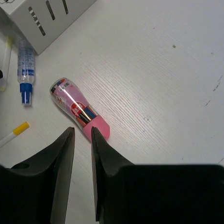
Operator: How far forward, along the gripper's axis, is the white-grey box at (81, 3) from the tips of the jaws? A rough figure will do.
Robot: approximately 32 centimeters
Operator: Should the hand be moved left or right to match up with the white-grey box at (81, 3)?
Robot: left
